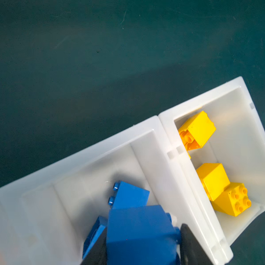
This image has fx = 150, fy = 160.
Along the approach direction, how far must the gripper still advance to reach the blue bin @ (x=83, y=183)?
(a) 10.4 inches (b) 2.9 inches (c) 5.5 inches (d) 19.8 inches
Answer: b
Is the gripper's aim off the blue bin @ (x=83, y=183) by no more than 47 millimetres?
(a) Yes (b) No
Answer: b
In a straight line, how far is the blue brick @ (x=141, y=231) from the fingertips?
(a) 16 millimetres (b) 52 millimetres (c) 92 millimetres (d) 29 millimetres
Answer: a
